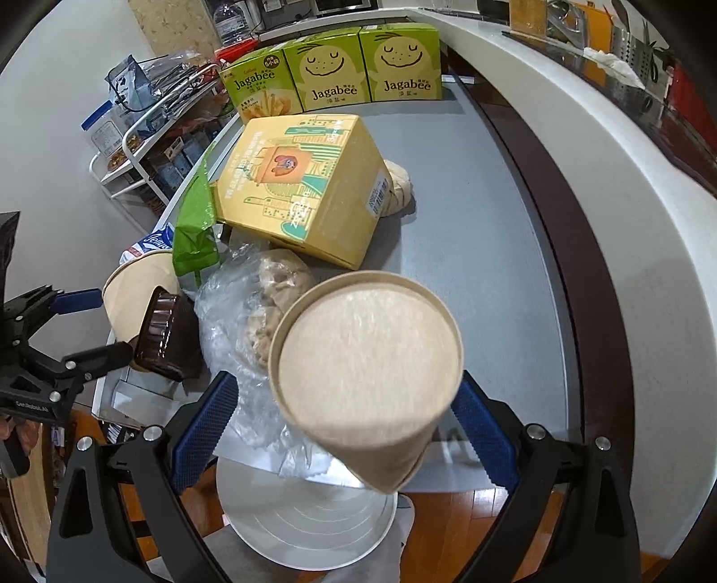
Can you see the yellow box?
Yes
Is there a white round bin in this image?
Yes
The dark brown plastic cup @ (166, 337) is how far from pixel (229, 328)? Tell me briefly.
Around 52 millimeters.
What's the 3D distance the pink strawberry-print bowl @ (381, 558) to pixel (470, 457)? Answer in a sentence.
I can't spot any pink strawberry-print bowl.
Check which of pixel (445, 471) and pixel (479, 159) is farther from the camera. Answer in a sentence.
Pixel (479, 159) is the farther one.
